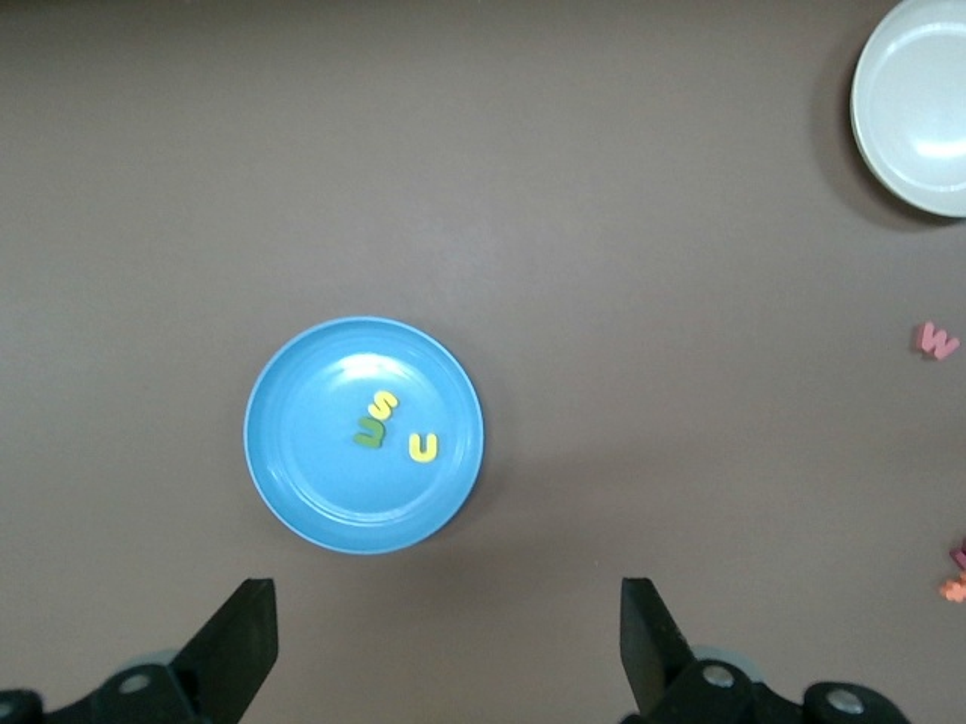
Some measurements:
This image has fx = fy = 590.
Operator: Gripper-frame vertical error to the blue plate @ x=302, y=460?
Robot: It's 4.6 cm down in the gripper's frame.
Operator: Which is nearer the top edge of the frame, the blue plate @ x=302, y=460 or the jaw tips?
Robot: The blue plate @ x=302, y=460 is closer to the top edge than the jaw tips.
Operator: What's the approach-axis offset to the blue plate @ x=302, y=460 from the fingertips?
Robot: 33.1 cm in the pointing direction.
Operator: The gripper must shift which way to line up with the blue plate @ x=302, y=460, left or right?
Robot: From what I can see, left.
